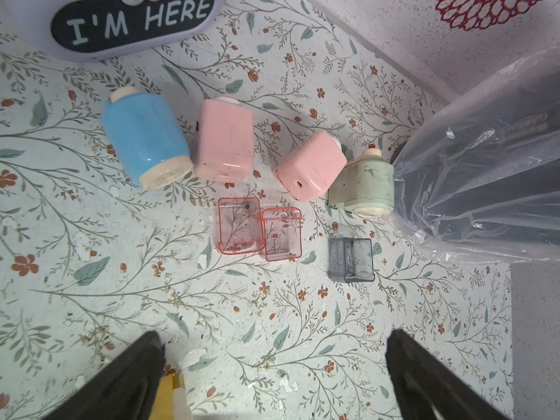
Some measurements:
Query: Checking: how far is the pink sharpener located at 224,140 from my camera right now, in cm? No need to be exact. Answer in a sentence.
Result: The distance between the lens and the pink sharpener located at 224,140 is 22 cm.
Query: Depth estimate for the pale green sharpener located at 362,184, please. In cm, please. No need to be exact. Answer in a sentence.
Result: Along the camera's viewing axis, the pale green sharpener located at 362,184 is 30 cm out.
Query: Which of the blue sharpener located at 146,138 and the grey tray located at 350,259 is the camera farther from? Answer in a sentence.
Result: Between the blue sharpener located at 146,138 and the grey tray located at 350,259, the object deeper in the scene is the grey tray.
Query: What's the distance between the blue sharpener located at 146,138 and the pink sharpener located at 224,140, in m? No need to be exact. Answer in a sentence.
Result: Taking depth into account, the blue sharpener located at 146,138 and the pink sharpener located at 224,140 are 0.06 m apart.
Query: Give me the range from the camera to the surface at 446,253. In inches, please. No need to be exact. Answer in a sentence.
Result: From where the picture was taken, the surface at 446,253 is about 14 in away.
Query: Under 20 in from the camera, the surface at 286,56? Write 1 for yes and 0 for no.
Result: 1
